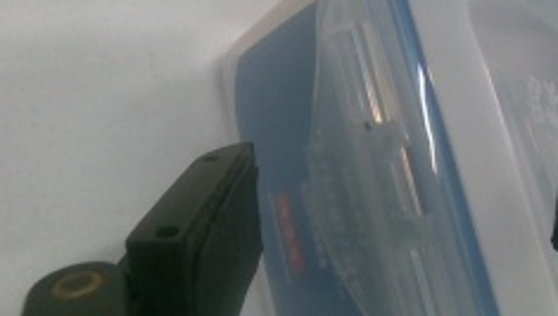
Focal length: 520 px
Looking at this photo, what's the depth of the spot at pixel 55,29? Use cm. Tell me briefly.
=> Depth: 13.0 centimetres.
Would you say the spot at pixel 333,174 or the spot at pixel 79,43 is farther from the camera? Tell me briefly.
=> Farther: the spot at pixel 79,43
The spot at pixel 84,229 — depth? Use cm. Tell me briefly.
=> That's 12.2 centimetres.
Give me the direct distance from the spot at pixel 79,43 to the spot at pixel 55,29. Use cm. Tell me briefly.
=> About 0.6 centimetres apart.
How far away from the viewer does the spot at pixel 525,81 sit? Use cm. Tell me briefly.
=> Around 12.2 centimetres.
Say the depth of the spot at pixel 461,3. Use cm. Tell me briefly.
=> That's 11.3 centimetres.
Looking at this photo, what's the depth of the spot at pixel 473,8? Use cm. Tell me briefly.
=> It's 11.6 centimetres away.
